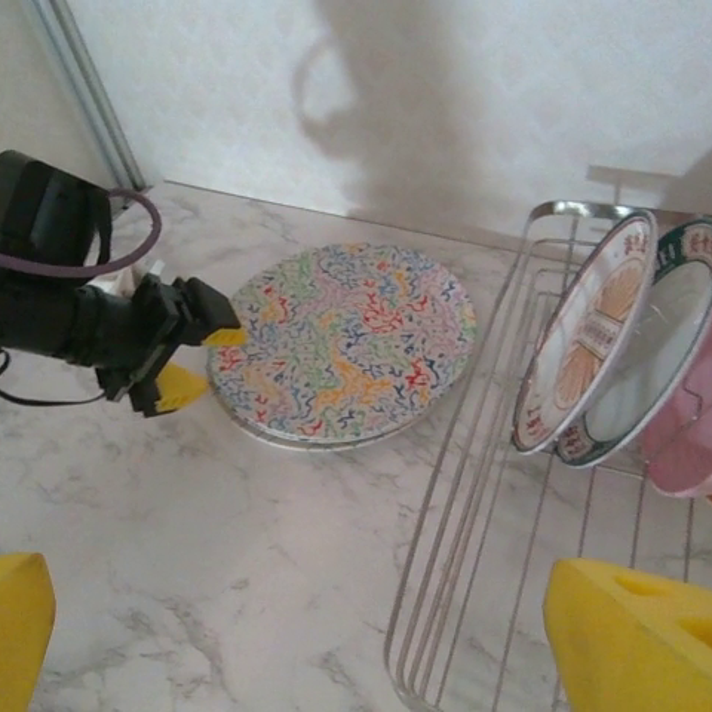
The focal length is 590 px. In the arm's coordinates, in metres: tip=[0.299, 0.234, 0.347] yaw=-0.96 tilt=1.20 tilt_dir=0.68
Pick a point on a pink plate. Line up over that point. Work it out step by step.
Pink plate: at (702, 456)
Going straight down, the gripper lands: below the picture
Offset right in the picture: about 0.190 m
Offset up in the picture: about 0.151 m
Picture right, in the arm's axes = (cos(yaw), sin(yaw)) = (cos(-0.96), sin(-0.96)) = (0.574, -0.819)
Picture up, in the arm's axes = (-sin(yaw), cos(yaw)) = (0.819, 0.574)
Move = offset right * picture right + offset up * picture up = 0.190 * (0.574, -0.819) + 0.151 * (0.819, 0.574) = (0.233, -0.069) m
Target = tip + move = (0.299, 0.234) + (0.233, -0.069) = (0.532, 0.165) m
Length of the move = sqrt(0.233^2 + (-0.069)^2) = 0.243 m
Lined up before the move (within 0.02 m)? 0.243 >= 0.02, so no
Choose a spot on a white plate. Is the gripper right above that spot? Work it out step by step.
White plate: at (589, 327)
Going straight down, the gripper lands: below the picture
Offset right in the picture: about 0.169 m
Offset up in the picture: about 0.271 m
Picture right, in the arm's axes = (cos(yaw), sin(yaw)) = (cos(-0.96), sin(-0.96)) = (0.574, -0.819)
Picture up, in the arm's axes = (-sin(yaw), cos(yaw)) = (0.819, 0.574)
Move = offset right * picture right + offset up * picture up = 0.169 * (0.574, -0.819) + 0.271 * (0.819, 0.574) = (0.319, 0.017) m
Target = tip + move = (0.299, 0.234) + (0.319, 0.017) = (0.618, 0.251) m
Length of the move = sqrt(0.319^2 + 0.017^2) = 0.319 m
Lined up (within 0.02 m)? 0.319 >= 0.02, so no
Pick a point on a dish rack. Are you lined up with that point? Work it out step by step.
Dish rack: at (505, 512)
Going straight down, the gripper lands: below the picture
Offset right in the picture: about 0.095 m
Offset up in the picture: about 0.183 m
Picture right, in the arm's axes = (cos(yaw), sin(yaw)) = (cos(-0.96), sin(-0.96)) = (0.574, -0.819)
Picture up, in the arm's axes = (-sin(yaw), cos(yaw)) = (0.819, 0.574)
Move = offset right * picture right + offset up * picture up = 0.095 * (0.574, -0.819) + 0.183 * (0.819, 0.574) = (0.204, 0.027) m
Target = tip + move = (0.299, 0.234) + (0.204, 0.027) = (0.503, 0.261) m
Length of the move = sqrt(0.204^2 + 0.027^2) = 0.206 m
Lined up (within 0.02 m)? 0.206 >= 0.02, so no
